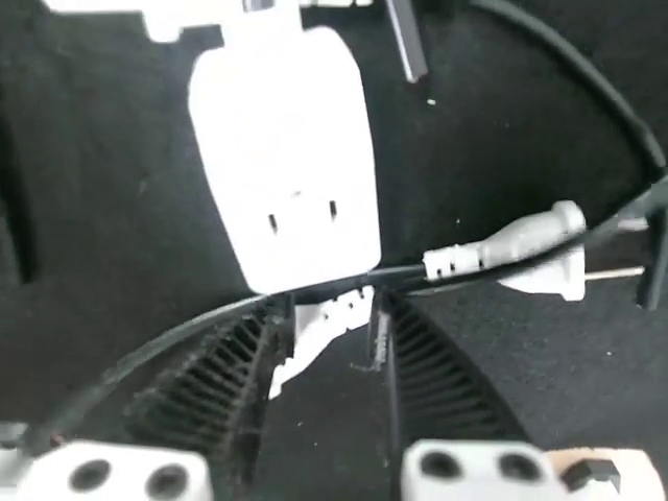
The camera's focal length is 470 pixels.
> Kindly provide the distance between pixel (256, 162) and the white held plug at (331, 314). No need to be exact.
6cm
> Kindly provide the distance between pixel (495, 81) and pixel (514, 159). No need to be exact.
2cm
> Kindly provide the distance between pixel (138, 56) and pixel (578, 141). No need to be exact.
10cm
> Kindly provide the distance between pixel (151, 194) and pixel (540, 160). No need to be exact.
9cm
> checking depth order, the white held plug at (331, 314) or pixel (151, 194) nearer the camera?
Pixel (151, 194)
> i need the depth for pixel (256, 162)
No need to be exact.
9cm
